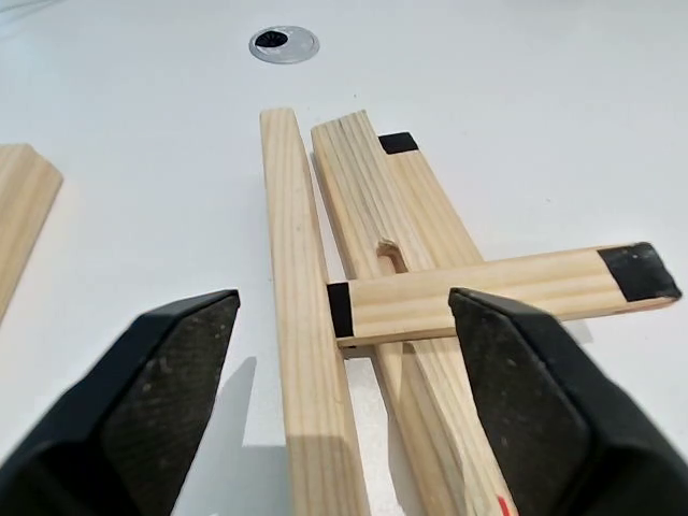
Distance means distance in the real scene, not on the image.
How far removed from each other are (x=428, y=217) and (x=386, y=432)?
0.102 metres

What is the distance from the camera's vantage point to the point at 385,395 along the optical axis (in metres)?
0.137

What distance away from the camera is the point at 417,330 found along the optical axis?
0.119 metres

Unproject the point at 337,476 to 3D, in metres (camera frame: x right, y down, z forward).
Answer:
(-0.002, 0.056, 0.091)

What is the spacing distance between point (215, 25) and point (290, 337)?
12.50 inches

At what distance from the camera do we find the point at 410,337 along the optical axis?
4.74 inches

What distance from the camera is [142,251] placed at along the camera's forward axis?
170 mm

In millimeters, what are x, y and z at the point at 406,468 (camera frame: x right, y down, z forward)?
(24, 73, 124)

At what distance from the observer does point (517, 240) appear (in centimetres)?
18.1

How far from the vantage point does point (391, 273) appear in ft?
0.478

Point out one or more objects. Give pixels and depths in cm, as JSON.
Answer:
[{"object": "black-tipped crossbar", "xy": [538, 282], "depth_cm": 12.6}]

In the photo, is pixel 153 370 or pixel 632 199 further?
pixel 632 199

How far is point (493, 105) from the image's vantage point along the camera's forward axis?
242mm

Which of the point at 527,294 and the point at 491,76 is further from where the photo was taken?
the point at 491,76

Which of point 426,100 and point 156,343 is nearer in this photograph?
point 156,343

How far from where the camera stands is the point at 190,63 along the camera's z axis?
0.845 ft

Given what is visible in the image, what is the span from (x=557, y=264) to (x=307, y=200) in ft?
0.343

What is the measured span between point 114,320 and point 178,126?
13.9 centimetres
